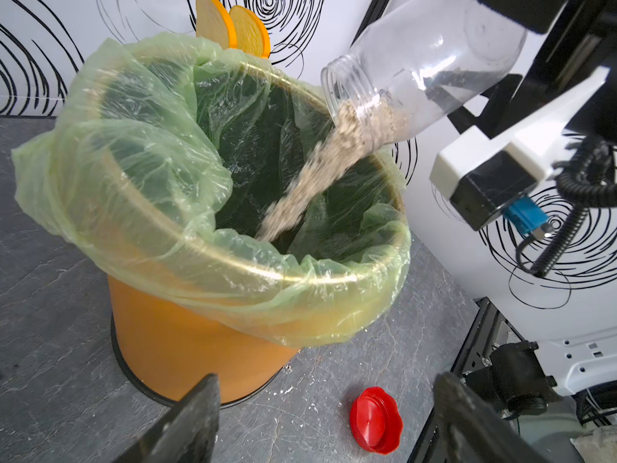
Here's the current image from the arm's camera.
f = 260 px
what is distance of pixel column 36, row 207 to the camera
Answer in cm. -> About 14.0 centimetres
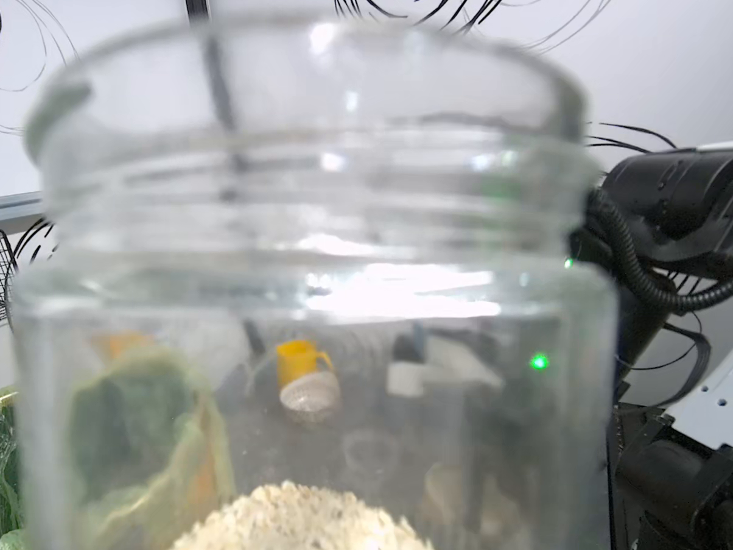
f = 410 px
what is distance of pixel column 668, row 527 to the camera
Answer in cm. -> About 39.1 centimetres
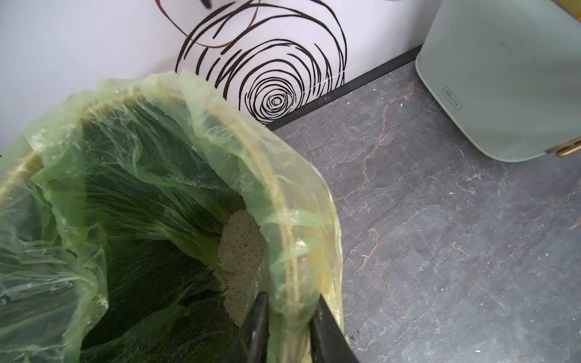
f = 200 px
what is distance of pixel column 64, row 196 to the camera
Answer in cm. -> About 14.8 centimetres
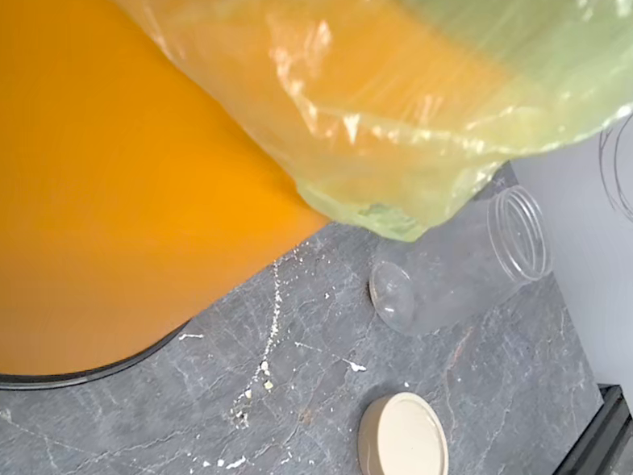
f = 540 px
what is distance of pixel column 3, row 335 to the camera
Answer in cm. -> About 19.8 centimetres
